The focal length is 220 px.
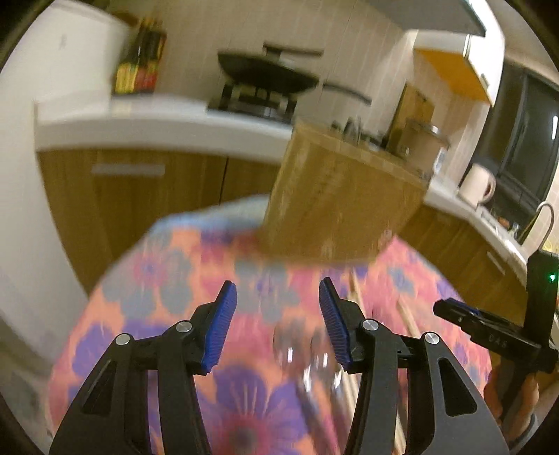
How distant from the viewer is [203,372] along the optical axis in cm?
6.3

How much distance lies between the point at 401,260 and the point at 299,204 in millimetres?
260

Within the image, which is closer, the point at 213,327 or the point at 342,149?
the point at 213,327

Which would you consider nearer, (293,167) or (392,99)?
(293,167)

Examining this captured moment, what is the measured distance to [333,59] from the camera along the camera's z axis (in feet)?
2.350

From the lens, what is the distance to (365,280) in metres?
0.271

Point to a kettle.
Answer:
(477,182)

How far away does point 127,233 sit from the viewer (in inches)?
14.55

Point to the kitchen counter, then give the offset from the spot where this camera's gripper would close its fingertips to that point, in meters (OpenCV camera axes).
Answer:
(157, 123), offset (-0.180, -0.197, 0.122)

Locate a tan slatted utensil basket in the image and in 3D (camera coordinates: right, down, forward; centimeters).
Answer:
(344, 200), at (6.5, -3.2, 20.5)

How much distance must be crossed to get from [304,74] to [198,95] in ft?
1.608

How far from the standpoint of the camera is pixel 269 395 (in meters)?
0.128

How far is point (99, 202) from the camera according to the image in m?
0.302

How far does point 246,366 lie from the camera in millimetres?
143

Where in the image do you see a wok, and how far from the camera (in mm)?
(266,70), 413 mm

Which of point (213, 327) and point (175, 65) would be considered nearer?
point (213, 327)

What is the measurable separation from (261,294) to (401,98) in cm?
127.4

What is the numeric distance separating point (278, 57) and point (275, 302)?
64.8 cm

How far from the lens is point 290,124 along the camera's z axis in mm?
447

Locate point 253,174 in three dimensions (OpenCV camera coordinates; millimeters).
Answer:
(-45, -104, 373)

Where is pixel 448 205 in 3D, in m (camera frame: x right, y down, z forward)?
(0.620, -0.099, 0.601)

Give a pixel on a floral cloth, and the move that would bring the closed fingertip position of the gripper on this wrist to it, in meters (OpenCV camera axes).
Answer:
[168,280], offset (-0.103, 0.010, 0.047)
